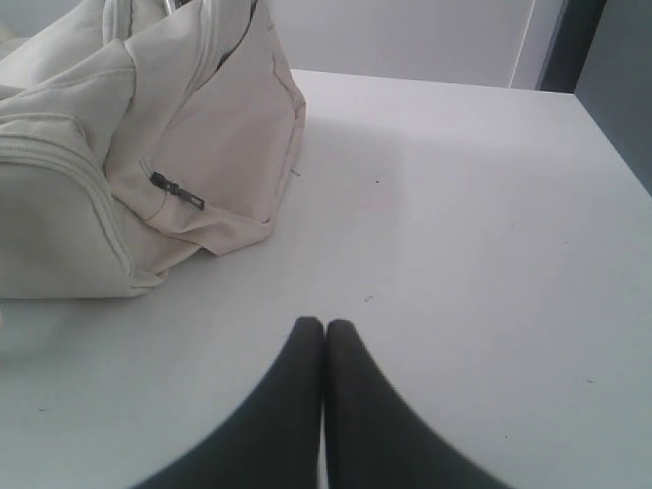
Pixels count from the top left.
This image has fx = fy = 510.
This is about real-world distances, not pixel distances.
straight-line distance pixel (431, 165) to pixel (325, 93) - 211mm
estimated 3D distance, pixel (358, 315) to pixel (498, 263) - 129mm
pixel (325, 93) depth from viewpoint - 656mm
distance between pixel (635, 376) and pixel (417, 237) - 177mm
more distant of pixel (431, 165) / pixel (635, 376) - pixel (431, 165)
pixel (417, 237) behind pixel (358, 315) (depth) - 74mm
measured depth of pixel (479, 363) - 320mm
